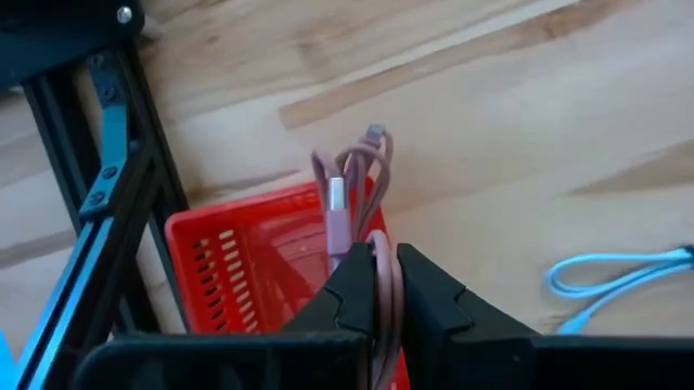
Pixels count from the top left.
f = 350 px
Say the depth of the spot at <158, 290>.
Approximately 26.8cm.
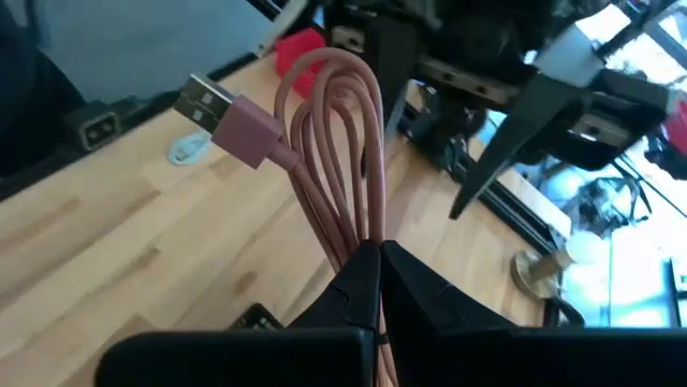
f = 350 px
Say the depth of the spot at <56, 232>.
Approximately 37.9cm.
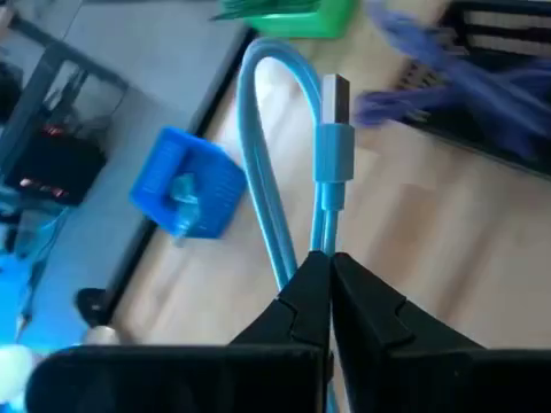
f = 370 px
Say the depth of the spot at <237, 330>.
Approximately 39.5cm.
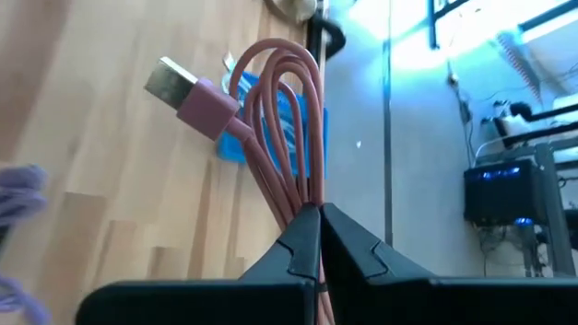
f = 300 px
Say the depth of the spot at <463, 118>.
Approximately 288.5cm.
